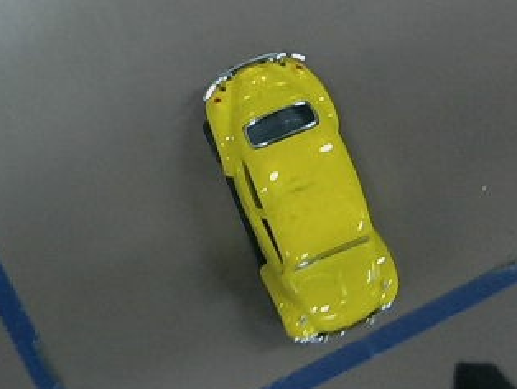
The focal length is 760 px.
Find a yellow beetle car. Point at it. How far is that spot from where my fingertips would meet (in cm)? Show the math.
Where the fingertips would meet: pixel (213, 381), depth ≈ 16.0 cm
Yellow beetle car: pixel (272, 129), depth ≈ 26.5 cm
Ahead = object depth − fingertip depth = 26.5 − 16.0 = 10.5 cm
Right of the fingertips ≈ 2.8 cm
Down from the fingertips ≈ -5.0 cm
Total distance = √(ahead² + right² + down²) = √(10.5² + 2.8² + (-5.0)²) = 12.0 cm
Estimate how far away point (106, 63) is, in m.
0.288
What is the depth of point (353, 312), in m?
0.275
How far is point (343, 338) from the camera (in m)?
0.305
